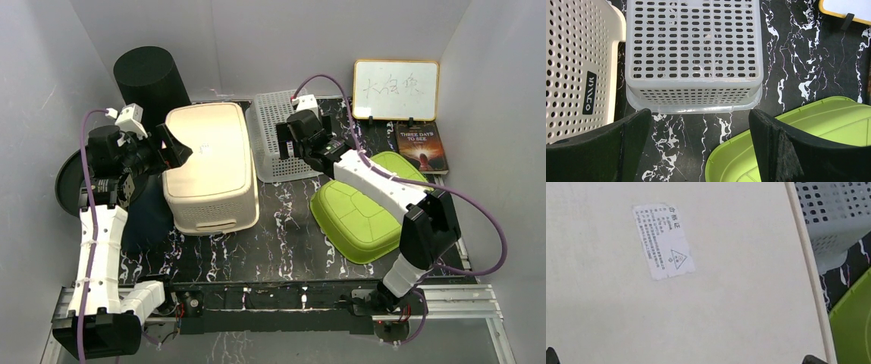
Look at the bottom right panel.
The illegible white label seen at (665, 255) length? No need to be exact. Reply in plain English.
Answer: Somewhere around 5 centimeters.
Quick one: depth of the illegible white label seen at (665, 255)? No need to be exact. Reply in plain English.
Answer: Looks like 25 centimeters.
